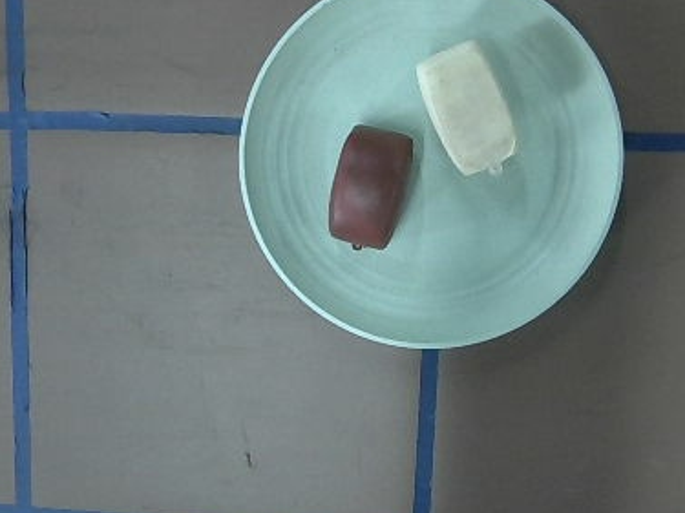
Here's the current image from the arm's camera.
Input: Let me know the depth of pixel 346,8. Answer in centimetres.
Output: 44.0
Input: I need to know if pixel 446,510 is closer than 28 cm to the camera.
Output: no
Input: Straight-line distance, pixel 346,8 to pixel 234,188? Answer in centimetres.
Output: 11.8
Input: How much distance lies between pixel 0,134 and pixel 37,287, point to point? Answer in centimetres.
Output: 9.1
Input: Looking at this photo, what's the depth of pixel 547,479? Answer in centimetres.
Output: 48.9
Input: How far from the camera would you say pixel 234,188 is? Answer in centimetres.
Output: 47.8
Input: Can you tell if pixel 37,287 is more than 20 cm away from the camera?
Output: yes
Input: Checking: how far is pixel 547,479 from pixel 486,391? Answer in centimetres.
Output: 6.3
